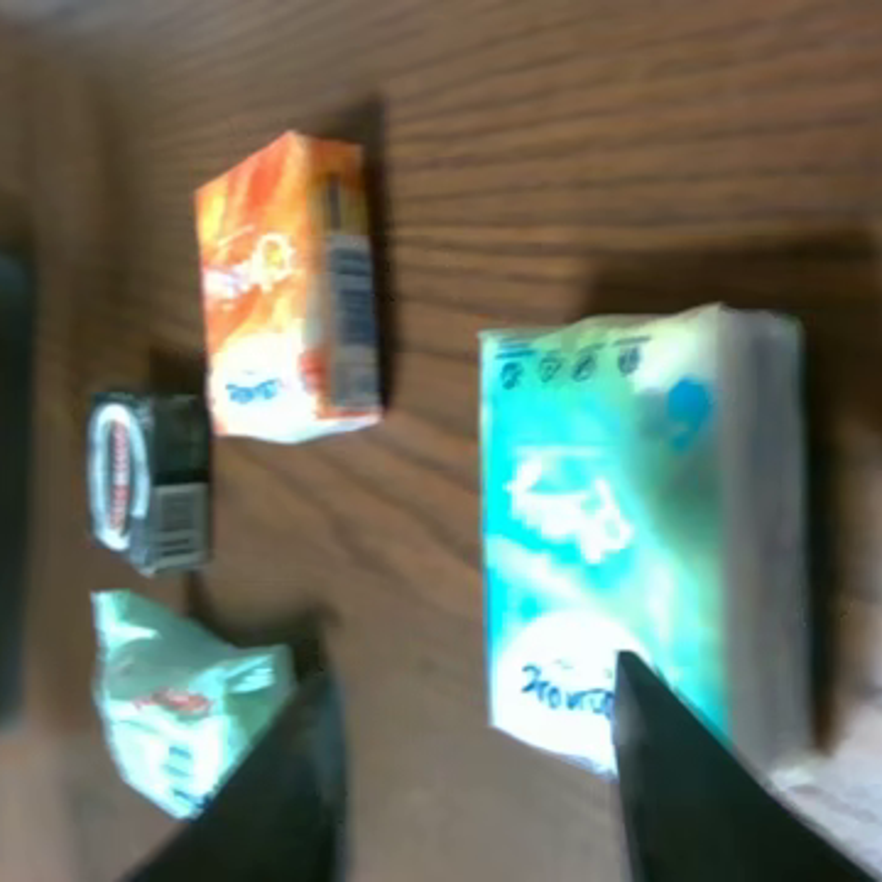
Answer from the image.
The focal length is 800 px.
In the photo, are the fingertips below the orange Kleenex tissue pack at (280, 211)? yes
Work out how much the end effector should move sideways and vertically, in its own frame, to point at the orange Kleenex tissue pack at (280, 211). 44 mm to the left / 40 mm up
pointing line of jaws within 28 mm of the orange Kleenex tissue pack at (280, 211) no
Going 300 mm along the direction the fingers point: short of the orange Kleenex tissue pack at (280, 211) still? no
